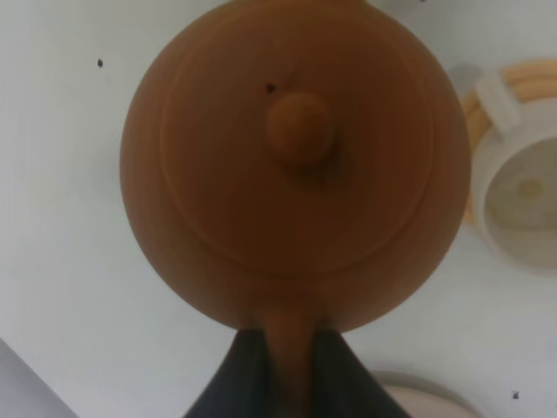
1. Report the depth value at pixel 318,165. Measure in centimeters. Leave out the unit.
12.7
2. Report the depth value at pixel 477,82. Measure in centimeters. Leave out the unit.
17.4
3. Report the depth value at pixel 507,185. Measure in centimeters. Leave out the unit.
20.0
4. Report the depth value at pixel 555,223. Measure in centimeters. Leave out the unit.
20.2
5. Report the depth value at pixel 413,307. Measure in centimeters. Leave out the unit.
24.4
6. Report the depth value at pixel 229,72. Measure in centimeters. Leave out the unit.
12.6
